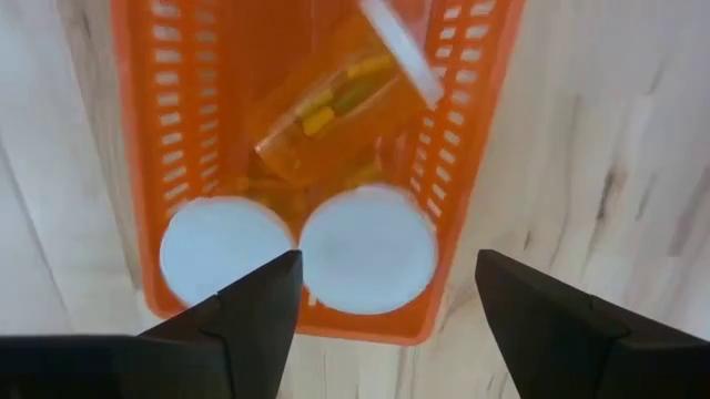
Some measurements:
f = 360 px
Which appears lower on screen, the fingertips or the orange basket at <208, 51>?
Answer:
the fingertips
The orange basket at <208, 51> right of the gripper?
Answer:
no
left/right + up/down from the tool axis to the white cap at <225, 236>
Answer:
5.2 cm left, then 0.4 cm up
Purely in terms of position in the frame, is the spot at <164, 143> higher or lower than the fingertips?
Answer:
higher
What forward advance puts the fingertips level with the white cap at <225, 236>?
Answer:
0.9 cm
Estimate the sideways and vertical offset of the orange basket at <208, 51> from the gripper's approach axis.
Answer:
6.7 cm left, then 6.1 cm up
